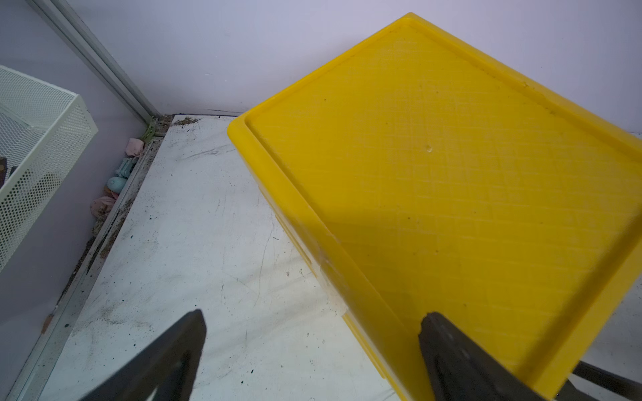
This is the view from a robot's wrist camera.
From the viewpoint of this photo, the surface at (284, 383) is 27.6 cm away.
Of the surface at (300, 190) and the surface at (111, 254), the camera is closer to the surface at (300, 190).
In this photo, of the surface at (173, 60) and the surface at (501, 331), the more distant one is the surface at (173, 60).
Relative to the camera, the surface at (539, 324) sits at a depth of 9.8 cm.
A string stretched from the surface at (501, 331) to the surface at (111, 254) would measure 48.9 cm.
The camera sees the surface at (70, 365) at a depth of 30.1 cm.
